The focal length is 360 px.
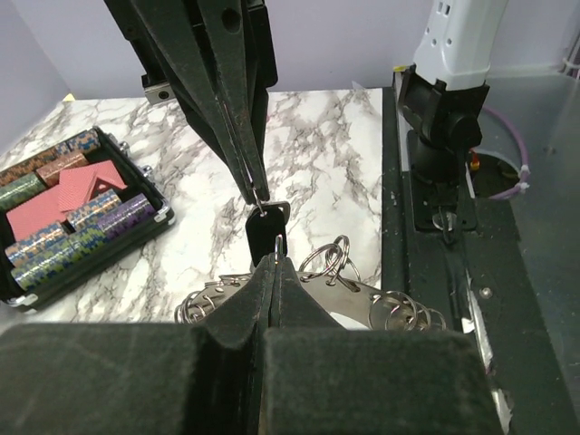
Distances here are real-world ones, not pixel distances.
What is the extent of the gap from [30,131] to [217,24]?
2.534ft

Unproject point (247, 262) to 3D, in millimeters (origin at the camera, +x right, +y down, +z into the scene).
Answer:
(-54, 49, 428)

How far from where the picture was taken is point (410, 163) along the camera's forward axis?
50.5cm

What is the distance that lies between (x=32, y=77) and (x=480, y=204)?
884 millimetres

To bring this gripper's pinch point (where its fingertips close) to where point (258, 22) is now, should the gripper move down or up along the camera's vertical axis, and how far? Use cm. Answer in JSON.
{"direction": "up", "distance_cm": 12.1}

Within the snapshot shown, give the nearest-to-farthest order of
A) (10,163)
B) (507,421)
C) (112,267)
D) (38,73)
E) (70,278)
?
1. (507,421)
2. (70,278)
3. (112,267)
4. (10,163)
5. (38,73)

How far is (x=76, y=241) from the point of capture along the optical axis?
424 millimetres

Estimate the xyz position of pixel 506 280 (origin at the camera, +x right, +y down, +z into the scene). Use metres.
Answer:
(0.222, 0.061, 0.366)

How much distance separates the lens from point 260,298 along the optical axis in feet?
0.323

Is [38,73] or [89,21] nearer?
[89,21]

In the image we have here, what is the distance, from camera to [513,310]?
1.132 feet

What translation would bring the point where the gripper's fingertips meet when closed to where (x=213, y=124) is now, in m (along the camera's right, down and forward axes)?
(-0.030, -0.063, 0.014)

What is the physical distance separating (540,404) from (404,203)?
0.252 m

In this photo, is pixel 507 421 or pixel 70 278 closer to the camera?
pixel 507 421

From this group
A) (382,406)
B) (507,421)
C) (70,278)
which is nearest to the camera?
(382,406)

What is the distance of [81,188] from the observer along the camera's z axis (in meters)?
0.515

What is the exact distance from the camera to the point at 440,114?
0.367m

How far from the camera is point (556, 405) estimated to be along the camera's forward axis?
0.946ft

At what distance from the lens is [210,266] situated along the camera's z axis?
431mm

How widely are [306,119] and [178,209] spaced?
272 millimetres

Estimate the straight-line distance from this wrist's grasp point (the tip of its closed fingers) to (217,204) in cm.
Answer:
37.0

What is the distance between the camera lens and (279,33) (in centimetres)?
66.1

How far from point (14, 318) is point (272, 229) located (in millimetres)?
406

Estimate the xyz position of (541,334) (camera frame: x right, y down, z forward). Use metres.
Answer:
(0.232, 0.105, 0.326)

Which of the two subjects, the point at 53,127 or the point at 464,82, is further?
the point at 53,127

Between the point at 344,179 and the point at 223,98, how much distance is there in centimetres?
35.7

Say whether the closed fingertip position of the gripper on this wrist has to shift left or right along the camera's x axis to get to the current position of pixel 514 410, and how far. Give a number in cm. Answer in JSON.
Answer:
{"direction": "right", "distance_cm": 19.0}
